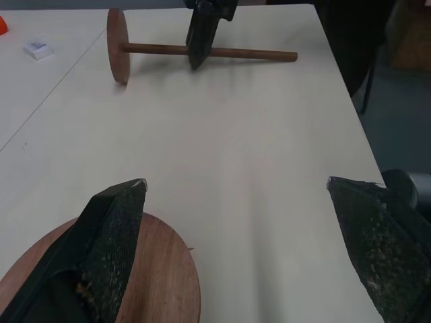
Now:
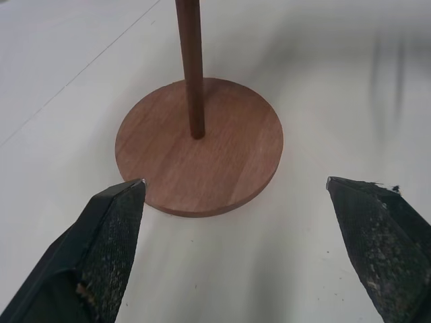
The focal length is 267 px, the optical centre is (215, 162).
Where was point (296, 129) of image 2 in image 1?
[212, 241]
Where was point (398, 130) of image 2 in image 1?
[312, 212]
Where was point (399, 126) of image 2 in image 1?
[311, 206]
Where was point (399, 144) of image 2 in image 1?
[318, 229]
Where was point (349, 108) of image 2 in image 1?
[259, 199]
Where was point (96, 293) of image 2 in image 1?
on the gripper
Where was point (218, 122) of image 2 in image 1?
hidden
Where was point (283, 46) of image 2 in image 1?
[179, 140]
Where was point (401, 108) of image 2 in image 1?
[307, 184]
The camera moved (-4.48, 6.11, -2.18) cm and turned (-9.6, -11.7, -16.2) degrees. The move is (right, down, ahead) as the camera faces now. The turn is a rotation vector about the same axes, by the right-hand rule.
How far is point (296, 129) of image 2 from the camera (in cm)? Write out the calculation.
Same point in image 1: (212, 241)
Lens distortion: small
Without the rotation = (212, 241) rotated by (9.6, 11.7, 16.2) degrees = (250, 199)
Shift in y = 199 - 129 = 70 px
Pixels from centre = 199 - 162 = 37 px
Depth = (focal length * move down - pixels from centre * move ahead) / shift = (267 * 6.11 - 37 * (-2.18)) / 70 = (1631.37 - (-80.66)) / 70 = 1712.03 / 70 = 24.5 cm
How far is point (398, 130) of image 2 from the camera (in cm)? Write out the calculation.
Same point in image 1: (312, 212)
Lens distortion: small
Without the rotation = (312, 212) rotated by (9.6, 11.7, 16.2) degrees = (362, 204)
Shift in y = 204 - 130 = 74 px
Pixels from centre = 204 - 162 = 42 px
Depth = (focal length * move down - pixels from centre * move ahead) / shift = (267 * 6.11 - 42 * (-2.18)) / 74 = (1631.37 - (-91.56)) / 74 = 1722.93 / 74 = 23.3 cm
